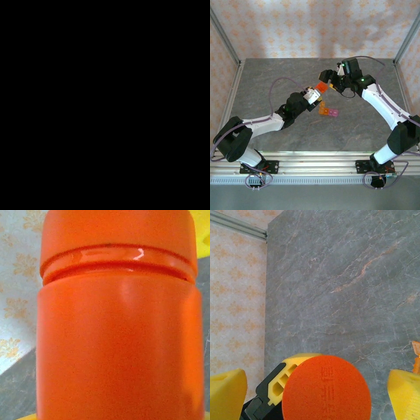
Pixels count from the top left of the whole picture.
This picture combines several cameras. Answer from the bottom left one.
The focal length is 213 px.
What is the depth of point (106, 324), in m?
0.050
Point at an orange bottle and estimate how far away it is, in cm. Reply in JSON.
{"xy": [118, 356], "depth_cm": 5.0}
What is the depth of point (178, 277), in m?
0.060
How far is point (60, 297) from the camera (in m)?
0.053
